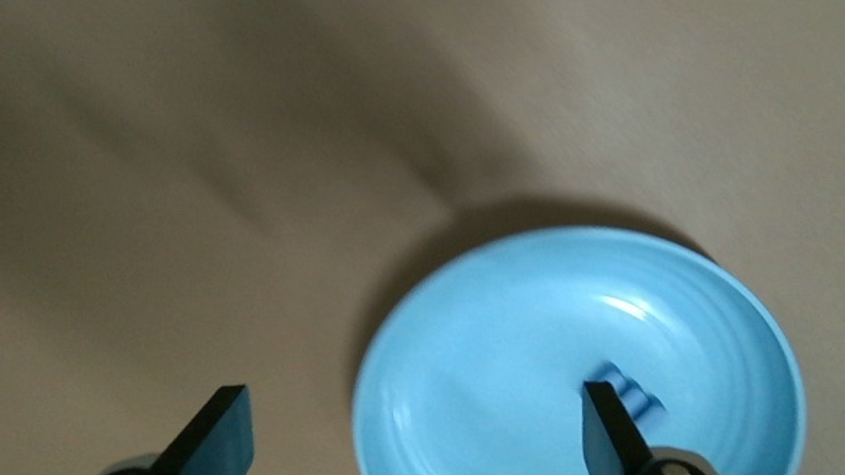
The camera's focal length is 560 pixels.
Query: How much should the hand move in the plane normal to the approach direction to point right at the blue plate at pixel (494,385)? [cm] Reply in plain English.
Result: The gripper should go 3.0 cm to the right and 4.5 cm down.
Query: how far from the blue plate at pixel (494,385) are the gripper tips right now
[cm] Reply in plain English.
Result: Close to 10.8 cm.
